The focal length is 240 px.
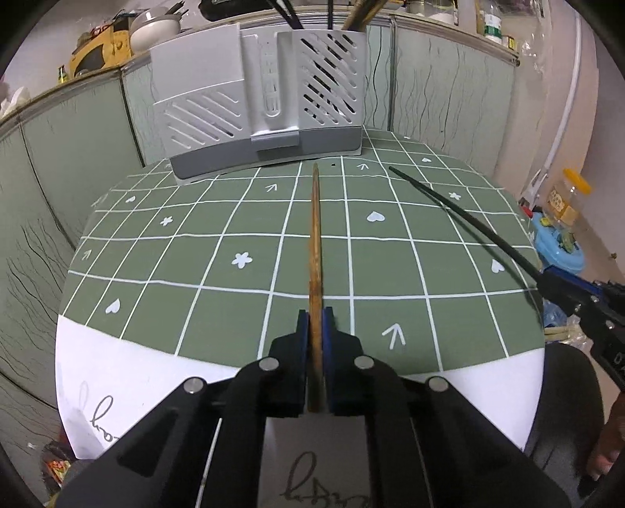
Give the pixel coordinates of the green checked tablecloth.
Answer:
[219, 266]

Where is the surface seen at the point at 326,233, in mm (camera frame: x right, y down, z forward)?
(10, -19, 176)

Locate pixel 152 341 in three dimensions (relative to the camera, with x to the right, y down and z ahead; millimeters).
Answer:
(-98, 50, 117)

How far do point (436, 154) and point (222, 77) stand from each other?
1.011ft

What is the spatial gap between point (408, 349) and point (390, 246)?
3.02 inches

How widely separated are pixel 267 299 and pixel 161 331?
0.071 m

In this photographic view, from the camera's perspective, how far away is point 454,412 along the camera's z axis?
0.049m

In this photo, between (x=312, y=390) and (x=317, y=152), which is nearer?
(x=312, y=390)

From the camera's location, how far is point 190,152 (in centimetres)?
22.7

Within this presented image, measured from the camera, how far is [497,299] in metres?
0.130

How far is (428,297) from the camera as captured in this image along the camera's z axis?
0.136 meters

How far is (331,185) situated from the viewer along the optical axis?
226 millimetres

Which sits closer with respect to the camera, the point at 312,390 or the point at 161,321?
the point at 312,390

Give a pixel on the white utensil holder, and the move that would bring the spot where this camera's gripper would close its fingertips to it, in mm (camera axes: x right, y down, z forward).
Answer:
[266, 110], offset (-51, -198, 91)

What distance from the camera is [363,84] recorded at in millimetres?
215

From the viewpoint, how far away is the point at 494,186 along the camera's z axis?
0.234 m

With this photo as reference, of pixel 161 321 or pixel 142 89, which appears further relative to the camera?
pixel 142 89

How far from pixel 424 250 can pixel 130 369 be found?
0.698 feet

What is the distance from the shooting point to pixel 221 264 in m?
0.159
